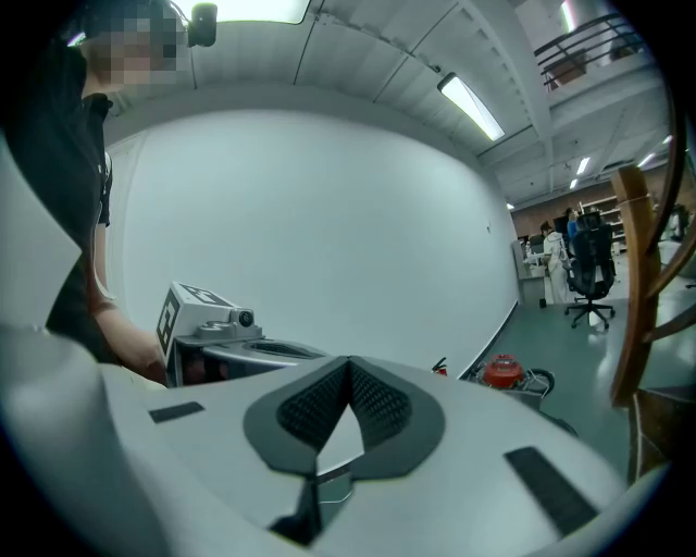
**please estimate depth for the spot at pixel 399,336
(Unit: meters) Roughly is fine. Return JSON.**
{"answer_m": 0.88}

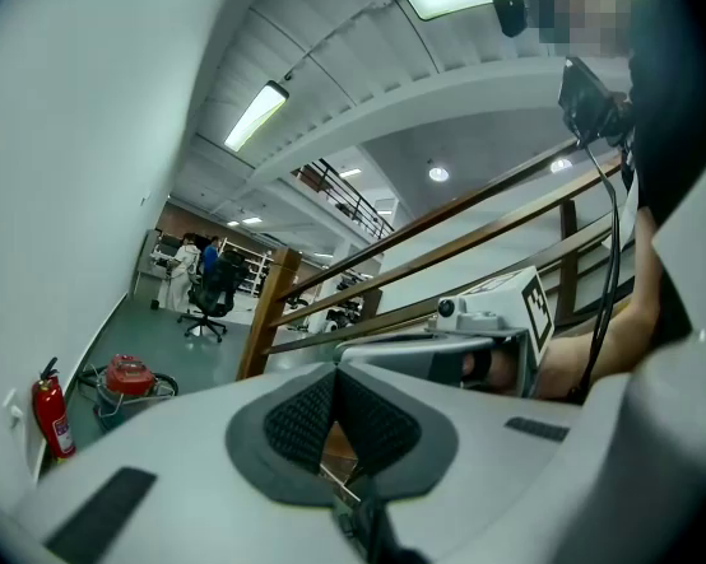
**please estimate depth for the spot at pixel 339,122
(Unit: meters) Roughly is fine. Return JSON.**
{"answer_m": 1.38}

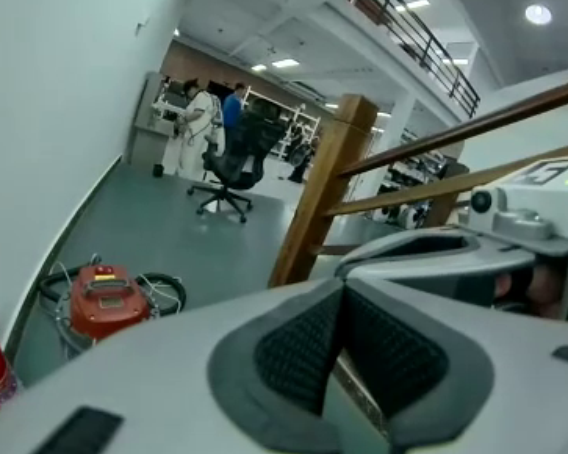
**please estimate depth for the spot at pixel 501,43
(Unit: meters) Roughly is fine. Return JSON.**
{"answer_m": 2.61}

